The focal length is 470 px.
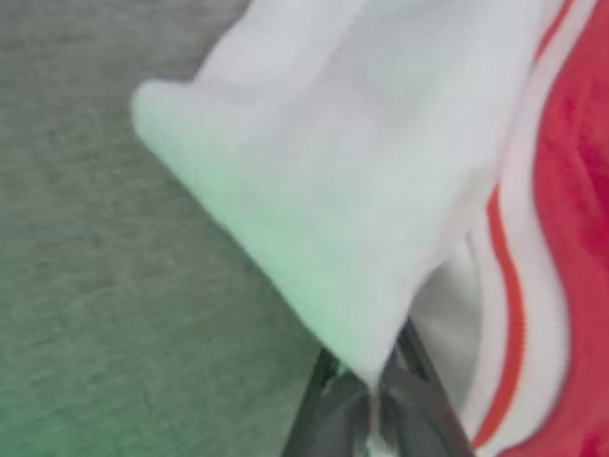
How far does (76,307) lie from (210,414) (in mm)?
35

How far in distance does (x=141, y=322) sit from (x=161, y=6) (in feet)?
0.203

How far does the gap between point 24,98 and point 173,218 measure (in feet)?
0.106

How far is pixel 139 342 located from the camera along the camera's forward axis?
0.321 feet

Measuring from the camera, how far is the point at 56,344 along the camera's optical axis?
94mm

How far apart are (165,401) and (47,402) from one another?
2.1cm

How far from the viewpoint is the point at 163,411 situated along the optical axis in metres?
0.100

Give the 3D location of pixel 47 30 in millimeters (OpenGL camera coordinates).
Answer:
(-45, 35, -91)

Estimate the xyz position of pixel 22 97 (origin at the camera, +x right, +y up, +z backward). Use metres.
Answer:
(-0.049, 0.023, -0.090)

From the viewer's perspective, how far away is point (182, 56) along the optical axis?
0.321ft

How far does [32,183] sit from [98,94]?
2.0cm

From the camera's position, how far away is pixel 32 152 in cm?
9.1

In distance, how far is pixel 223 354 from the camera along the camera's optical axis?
0.103 meters

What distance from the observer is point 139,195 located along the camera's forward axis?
0.096m

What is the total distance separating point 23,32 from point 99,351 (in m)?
0.059

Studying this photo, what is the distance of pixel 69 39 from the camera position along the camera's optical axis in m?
0.092

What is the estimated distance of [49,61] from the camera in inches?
3.58

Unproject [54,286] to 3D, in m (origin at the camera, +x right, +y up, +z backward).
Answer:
(-0.045, -0.011, -0.093)
